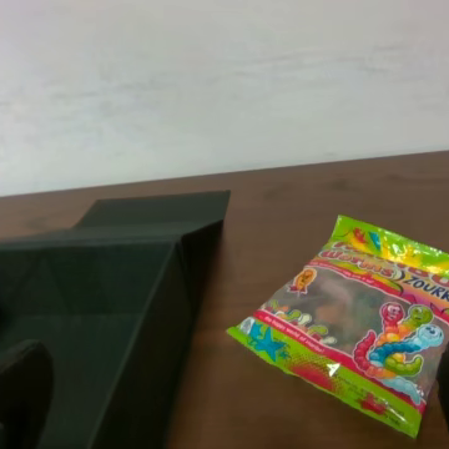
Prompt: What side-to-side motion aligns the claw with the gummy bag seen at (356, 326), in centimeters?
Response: 8.2 cm right, more or less.

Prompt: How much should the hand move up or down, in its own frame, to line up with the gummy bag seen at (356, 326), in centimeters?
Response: You'd move 11.6 cm down.

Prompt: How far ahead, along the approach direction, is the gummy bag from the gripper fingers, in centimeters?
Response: Around 16.1 cm forward.

